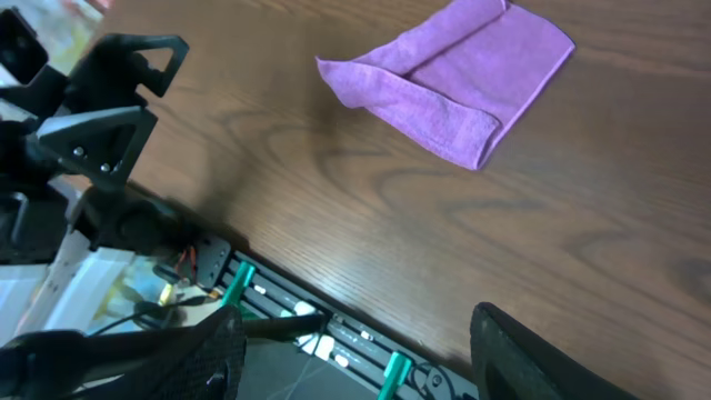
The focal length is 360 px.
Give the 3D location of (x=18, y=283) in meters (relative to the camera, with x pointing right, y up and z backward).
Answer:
(-0.325, -0.083, -0.348)

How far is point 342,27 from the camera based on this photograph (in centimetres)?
56.4

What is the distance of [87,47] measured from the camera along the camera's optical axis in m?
0.815

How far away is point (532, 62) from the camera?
1.448ft

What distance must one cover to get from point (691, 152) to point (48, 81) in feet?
1.946

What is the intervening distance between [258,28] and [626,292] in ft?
2.128

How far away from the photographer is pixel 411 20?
0.522 m

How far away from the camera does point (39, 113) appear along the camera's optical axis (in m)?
0.284

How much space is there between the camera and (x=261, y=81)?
0.596 m

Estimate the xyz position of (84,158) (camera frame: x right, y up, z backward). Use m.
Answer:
(-0.203, 0.030, -0.271)

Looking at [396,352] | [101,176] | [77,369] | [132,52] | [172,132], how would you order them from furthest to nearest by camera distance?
[172,132]
[396,352]
[132,52]
[101,176]
[77,369]

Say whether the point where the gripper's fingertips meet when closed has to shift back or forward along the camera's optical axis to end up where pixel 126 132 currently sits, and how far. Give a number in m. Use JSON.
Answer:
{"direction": "forward", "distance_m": 0.176}

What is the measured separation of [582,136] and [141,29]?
838mm

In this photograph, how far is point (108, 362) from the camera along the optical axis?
0.201 meters

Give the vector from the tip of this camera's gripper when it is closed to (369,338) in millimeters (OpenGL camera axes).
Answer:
(20, -128, -323)

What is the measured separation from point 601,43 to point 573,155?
0.468 feet

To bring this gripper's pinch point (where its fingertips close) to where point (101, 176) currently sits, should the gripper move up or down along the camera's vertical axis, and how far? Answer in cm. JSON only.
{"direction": "up", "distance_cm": 5.2}

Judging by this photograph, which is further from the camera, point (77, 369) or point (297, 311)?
point (297, 311)

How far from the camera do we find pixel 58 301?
1.294 feet

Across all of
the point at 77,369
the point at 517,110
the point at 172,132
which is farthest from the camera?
the point at 172,132

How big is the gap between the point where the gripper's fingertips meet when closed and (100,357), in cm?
18.1

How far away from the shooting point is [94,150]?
27.4cm

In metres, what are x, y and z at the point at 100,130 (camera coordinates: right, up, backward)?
(-0.179, 0.048, -0.255)

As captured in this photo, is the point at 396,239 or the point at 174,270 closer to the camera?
the point at 396,239

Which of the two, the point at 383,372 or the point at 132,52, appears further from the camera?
the point at 383,372

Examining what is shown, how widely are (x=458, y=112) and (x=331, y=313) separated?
0.295 m

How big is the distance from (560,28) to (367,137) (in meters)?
0.275
